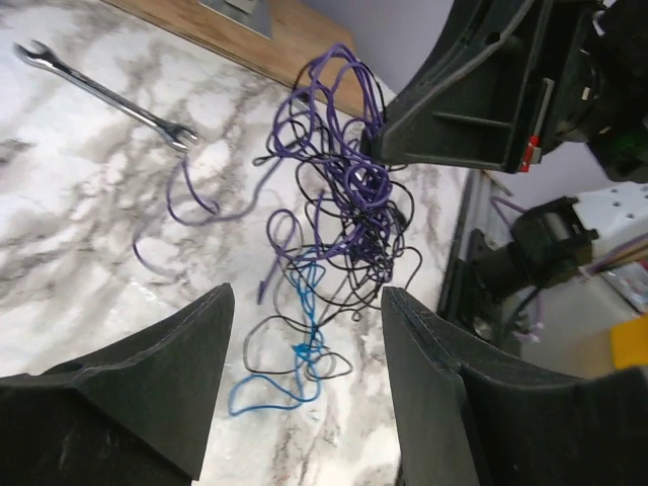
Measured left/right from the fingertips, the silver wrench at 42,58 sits 22.4 centimetres to the left.
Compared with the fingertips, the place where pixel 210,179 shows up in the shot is higher.
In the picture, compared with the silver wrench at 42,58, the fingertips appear lower.
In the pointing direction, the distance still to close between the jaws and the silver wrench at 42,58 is 24.0 centimetres.
